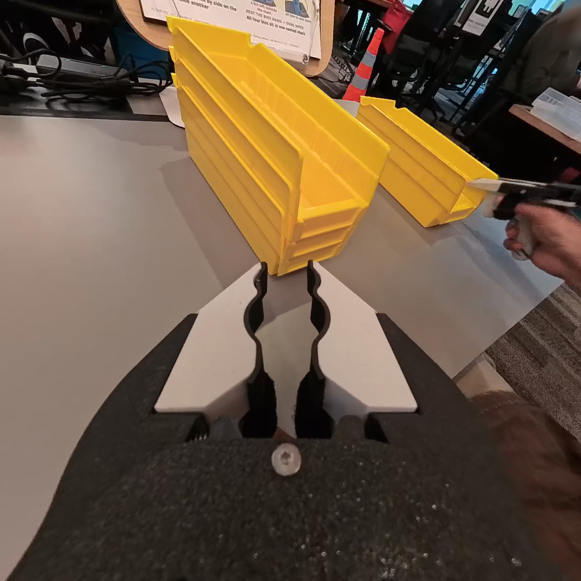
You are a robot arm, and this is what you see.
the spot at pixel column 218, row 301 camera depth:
4.0 inches
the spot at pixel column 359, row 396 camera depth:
2.6 inches
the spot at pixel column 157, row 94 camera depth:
19.0 inches
